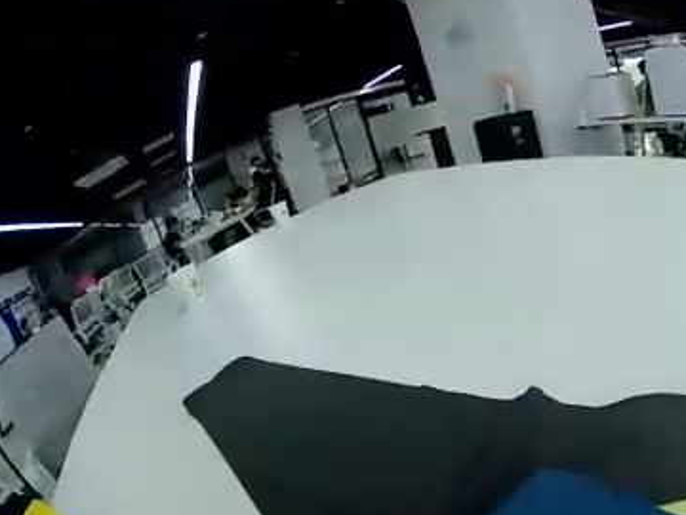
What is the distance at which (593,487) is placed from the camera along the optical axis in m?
0.118

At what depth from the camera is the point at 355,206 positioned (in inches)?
45.18

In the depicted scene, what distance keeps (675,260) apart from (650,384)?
0.578 feet

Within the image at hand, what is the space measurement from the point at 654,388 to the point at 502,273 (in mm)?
215

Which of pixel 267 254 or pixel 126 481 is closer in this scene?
pixel 126 481

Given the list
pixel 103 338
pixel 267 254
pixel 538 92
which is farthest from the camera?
pixel 103 338

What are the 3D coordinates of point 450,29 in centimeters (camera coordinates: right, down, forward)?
(66.2, -172.1, 256.7)

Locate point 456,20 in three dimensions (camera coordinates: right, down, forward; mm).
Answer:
(681, -1767, 2486)

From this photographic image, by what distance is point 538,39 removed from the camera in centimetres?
212.4

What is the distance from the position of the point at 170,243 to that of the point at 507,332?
5403 millimetres

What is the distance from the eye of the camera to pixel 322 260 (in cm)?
66.9

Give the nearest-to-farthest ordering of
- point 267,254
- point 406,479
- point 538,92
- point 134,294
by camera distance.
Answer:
point 406,479 → point 267,254 → point 538,92 → point 134,294

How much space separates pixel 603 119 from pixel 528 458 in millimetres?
2417

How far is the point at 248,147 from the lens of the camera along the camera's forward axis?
5.817 metres

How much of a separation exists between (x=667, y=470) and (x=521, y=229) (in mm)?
394

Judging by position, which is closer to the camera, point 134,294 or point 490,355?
point 490,355

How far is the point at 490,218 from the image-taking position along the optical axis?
55.6 cm

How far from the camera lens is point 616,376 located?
0.585ft

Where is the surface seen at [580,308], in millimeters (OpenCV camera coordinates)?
(173, 33, 257)

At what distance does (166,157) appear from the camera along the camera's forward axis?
5.556 meters

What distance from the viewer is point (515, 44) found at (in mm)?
2152

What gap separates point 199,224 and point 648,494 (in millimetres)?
5808

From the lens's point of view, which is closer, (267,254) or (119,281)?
(267,254)
